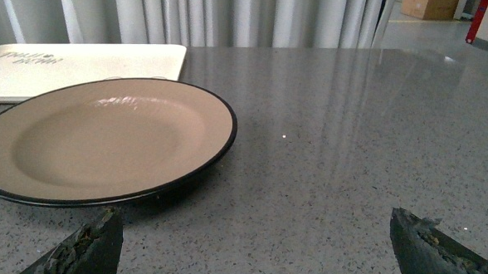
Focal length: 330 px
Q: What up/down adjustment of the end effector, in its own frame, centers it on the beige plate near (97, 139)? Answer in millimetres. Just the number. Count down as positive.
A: 89
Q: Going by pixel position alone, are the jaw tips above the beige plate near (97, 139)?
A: no
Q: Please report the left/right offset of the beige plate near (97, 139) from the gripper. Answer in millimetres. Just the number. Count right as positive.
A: -131
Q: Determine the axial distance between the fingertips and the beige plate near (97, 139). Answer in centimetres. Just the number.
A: 20.5
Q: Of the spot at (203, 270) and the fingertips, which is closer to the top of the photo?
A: the fingertips
